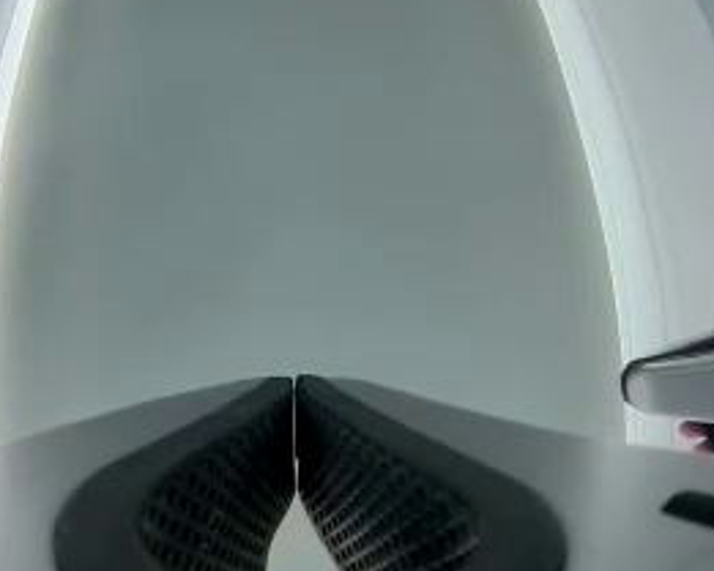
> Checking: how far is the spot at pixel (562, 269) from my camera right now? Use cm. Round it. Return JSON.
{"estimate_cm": 49}
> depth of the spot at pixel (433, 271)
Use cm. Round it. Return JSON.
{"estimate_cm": 48}
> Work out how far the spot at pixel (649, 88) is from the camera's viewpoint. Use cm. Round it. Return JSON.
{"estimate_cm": 40}
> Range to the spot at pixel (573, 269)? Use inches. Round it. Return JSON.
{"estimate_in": 20}
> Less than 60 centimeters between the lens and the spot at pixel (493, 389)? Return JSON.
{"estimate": true}
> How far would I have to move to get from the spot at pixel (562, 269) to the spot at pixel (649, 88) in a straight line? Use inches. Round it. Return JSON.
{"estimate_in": 9}
